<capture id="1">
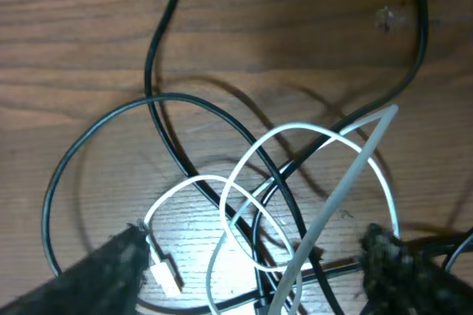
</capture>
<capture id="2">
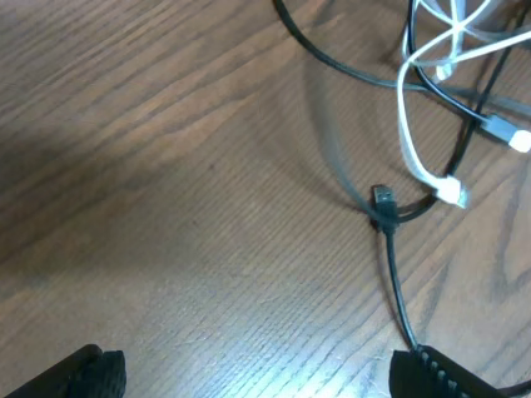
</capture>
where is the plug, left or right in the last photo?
Right
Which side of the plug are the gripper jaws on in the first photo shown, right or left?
Right
